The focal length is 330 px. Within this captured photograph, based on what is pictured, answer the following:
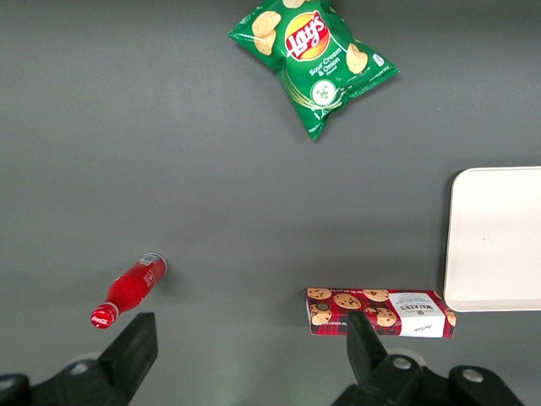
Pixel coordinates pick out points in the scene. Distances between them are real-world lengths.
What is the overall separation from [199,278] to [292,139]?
29.8 centimetres

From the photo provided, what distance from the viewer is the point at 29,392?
100 millimetres

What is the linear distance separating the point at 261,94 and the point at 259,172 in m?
0.128

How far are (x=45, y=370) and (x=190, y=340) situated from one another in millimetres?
288

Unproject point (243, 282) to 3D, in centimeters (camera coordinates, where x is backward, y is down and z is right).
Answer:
(-59.9, 13.6, -5.5)

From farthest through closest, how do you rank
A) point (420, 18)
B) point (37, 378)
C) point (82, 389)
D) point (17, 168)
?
point (37, 378), point (17, 168), point (420, 18), point (82, 389)

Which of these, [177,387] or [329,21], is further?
[177,387]

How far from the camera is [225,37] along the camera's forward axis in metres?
0.521

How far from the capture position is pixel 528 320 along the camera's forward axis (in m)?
0.615

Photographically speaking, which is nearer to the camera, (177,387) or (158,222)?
(158,222)

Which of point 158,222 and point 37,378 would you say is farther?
point 37,378

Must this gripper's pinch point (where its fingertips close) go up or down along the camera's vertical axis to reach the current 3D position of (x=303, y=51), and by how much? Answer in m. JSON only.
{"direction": "up", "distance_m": 0.271}

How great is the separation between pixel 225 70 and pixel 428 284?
0.521m

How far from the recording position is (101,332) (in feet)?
2.014

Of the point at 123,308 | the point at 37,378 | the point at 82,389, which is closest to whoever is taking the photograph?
the point at 82,389

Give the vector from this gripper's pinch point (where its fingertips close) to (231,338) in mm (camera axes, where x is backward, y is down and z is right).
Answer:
(-457, 196, -67)

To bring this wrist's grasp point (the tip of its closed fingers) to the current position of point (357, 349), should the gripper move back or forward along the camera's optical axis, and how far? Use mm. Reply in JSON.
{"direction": "back", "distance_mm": 36}

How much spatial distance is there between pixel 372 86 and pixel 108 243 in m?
0.517

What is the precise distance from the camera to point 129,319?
0.611 meters

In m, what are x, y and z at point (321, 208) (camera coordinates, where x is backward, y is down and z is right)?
(-0.575, 0.002, 0.085)

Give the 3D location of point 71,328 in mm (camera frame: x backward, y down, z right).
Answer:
(-613, 228, -379)

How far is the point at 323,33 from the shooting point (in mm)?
449

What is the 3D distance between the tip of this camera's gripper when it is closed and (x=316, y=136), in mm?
410

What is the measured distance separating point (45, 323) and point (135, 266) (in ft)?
0.819

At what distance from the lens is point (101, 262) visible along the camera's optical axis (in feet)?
1.934

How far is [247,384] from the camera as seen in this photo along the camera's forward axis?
63.9 cm

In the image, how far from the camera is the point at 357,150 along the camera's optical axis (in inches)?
21.90
